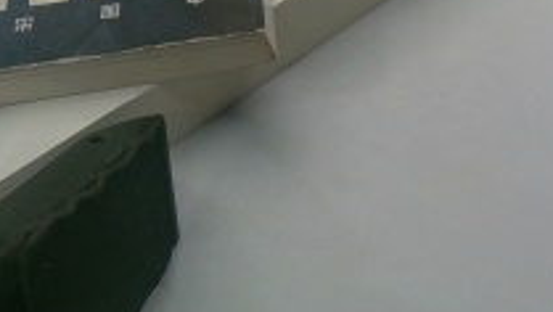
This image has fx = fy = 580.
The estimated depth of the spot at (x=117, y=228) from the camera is 7.3 centimeters.
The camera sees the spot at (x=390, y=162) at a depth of 10.2 centimeters.
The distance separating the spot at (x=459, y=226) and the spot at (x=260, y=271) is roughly 3.4 centimeters.
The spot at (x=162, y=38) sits 8.9 centimeters from the camera.
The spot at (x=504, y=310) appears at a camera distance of 8.9 centimeters.
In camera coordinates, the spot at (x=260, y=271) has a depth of 9.9 centimeters.
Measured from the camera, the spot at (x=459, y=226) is 9.5 centimeters away.
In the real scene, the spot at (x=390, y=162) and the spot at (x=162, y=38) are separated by 4.4 centimeters, point to point.
